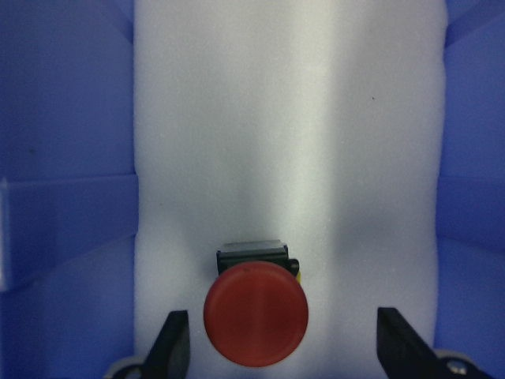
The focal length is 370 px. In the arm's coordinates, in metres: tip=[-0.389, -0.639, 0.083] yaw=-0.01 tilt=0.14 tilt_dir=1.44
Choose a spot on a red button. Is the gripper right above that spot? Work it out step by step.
Red button: pixel (255, 309)
Spot straight below the gripper: (281, 321)
Offset right in the picture ≈ -0.012 m
Offset up in the picture ≈ 0.012 m
Picture right, in the arm's axes = (cos(yaw), sin(yaw)) = (cos(-0.01), sin(-0.01)) = (1.000, -0.010)
Picture up, in the arm's axes = (-sin(yaw), cos(yaw)) = (0.010, 1.000)
Move = offset right × picture right + offset up × picture up = -0.012 × (1.000, -0.010) + 0.012 × (0.010, 1.000) = (-0.012, 0.012) m
Goal = tip + move = (-0.389, -0.639) + (-0.012, 0.012) = (-0.401, -0.627) m
Length of the move = √((-0.012)² + 0.012²) = 0.017 m
Lined up (within 0.02 m)? 0.017 < 0.02, so yes
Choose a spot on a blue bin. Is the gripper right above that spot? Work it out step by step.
Blue bin: pixel (69, 183)
Spot straight below the gripper: (281, 321)
Offset right in the picture ≈ -0.079 m
Offset up in the picture ≈ 0.061 m
Picture right, in the arm's axes = (cos(yaw), sin(yaw)) = (cos(-0.01), sin(-0.01)) = (1.000, -0.010)
Picture up, in the arm's axes = (-sin(yaw), cos(yaw)) = (0.010, 1.000)
Move = offset right × picture right + offset up × picture up = -0.079 × (1.000, -0.010) + 0.061 × (0.010, 1.000) = (-0.078, 0.062) m
Goal = tip + move = (-0.389, -0.639) + (-0.078, 0.062) = (-0.467, -0.577) m
Length of the move = √((-0.078)² + 0.062²) = 0.100 m
Lined up (within 0.02 m)? 0.100 ≥ 0.02, so no
